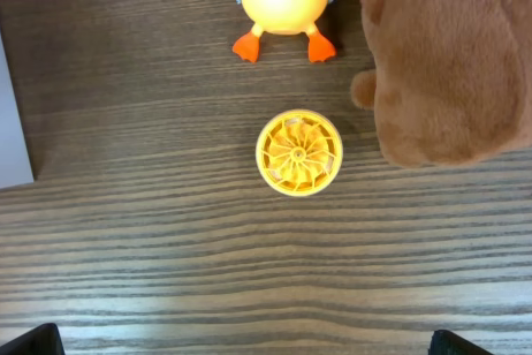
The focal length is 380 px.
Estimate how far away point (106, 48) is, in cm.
24.9
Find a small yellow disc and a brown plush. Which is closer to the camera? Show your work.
Small yellow disc: at (298, 143), depth ≈ 22.1 cm
Brown plush: at (473, 88), depth ≈ 15.7 cm
Comparison: 15.7 < 22.1
Closer to the camera: brown plush
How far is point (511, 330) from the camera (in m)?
0.249
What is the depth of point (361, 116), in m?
0.236
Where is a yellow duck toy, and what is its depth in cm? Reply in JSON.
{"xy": [281, 16], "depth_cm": 19.8}
